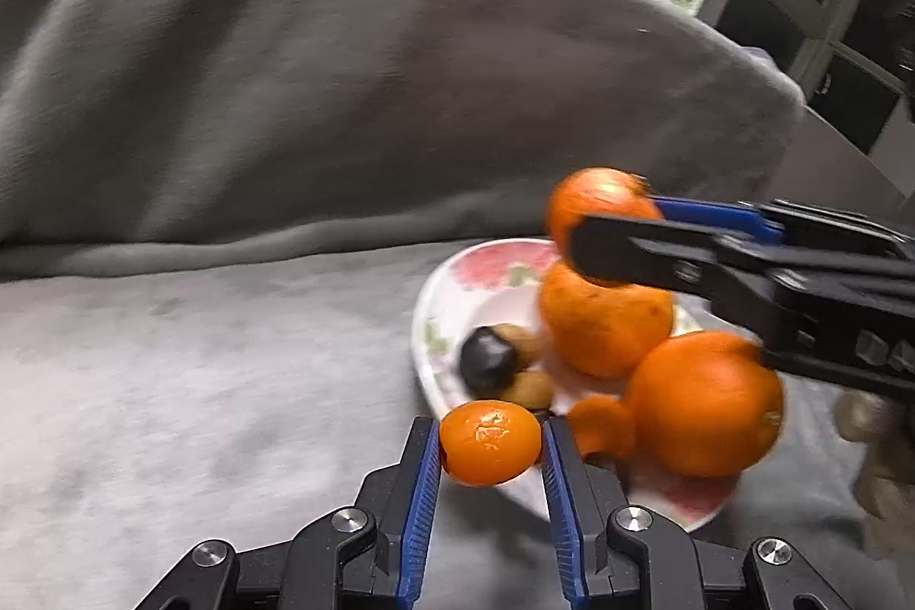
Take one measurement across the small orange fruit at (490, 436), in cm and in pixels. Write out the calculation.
Real size ≈ 2.2 cm
Edges: (490, 400), (490, 484)
Size in pixels = 484 - 400 = 84 px
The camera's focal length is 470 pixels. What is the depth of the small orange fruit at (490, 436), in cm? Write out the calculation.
Depth = focal length · real size / size in pixels = 470 · 2.2 / 84 = 12.3 cm
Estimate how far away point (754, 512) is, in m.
0.207
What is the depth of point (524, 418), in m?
0.122
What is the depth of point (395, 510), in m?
0.083
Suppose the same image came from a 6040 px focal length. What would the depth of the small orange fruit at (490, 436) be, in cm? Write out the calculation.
Depth = focal length · real size / size in pixels = 6040 · 2.2 / 84 = 158.2 cm
